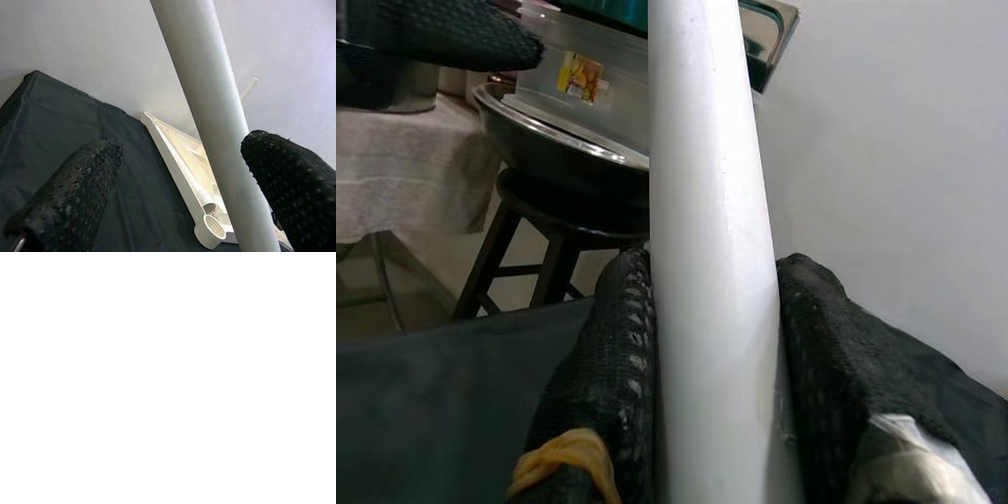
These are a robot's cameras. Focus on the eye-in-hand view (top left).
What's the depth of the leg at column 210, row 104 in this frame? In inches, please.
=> 5.0 inches
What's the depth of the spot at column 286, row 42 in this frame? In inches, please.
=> 35.6 inches
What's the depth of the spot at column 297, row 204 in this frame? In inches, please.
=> 2.7 inches
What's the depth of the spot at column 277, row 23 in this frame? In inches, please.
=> 32.5 inches
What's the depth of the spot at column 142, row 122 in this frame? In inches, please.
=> 30.1 inches
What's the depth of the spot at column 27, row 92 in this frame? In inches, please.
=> 17.7 inches
